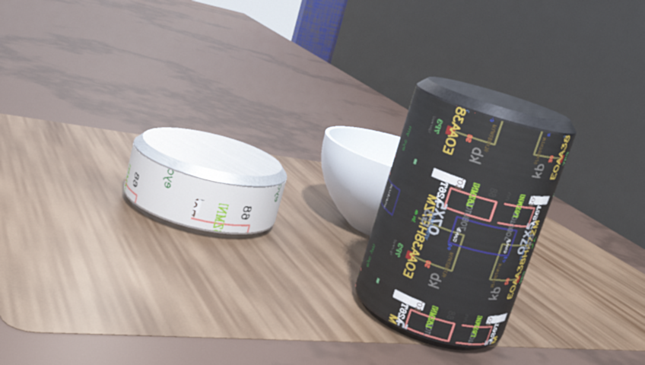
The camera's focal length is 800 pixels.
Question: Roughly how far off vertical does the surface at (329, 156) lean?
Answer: 8 degrees.

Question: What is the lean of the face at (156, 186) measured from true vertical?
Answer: 0 degrees.

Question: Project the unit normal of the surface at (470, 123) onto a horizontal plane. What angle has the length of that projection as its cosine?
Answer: 0 degrees.

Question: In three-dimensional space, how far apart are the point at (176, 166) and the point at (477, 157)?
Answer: 0.153 metres.

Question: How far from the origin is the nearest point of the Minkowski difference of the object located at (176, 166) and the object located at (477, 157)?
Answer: 0.061 metres.

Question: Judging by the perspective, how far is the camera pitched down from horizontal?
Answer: 15 degrees.

